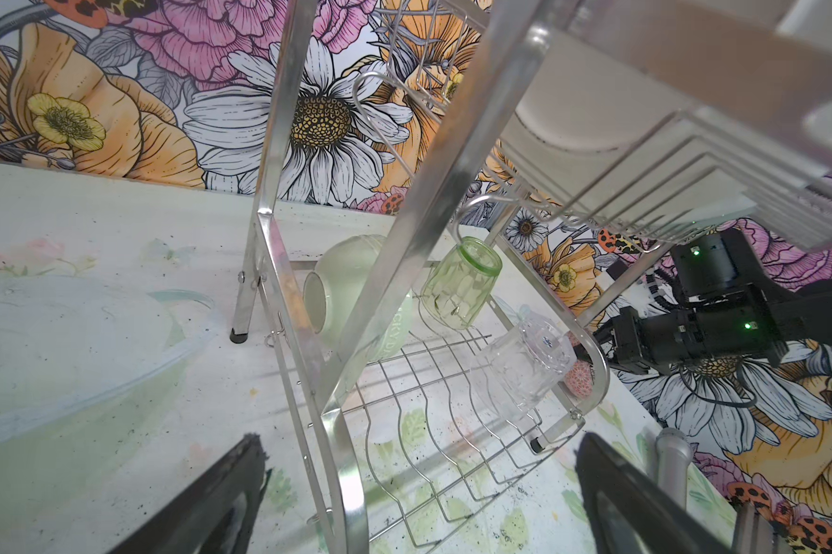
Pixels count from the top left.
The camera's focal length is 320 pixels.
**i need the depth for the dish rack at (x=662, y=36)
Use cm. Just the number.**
6.2

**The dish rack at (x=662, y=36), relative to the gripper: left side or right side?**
right

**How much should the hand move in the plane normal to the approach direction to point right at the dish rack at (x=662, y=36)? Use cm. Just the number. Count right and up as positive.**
(4.8, 9.8)

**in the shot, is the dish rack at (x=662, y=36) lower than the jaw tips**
no

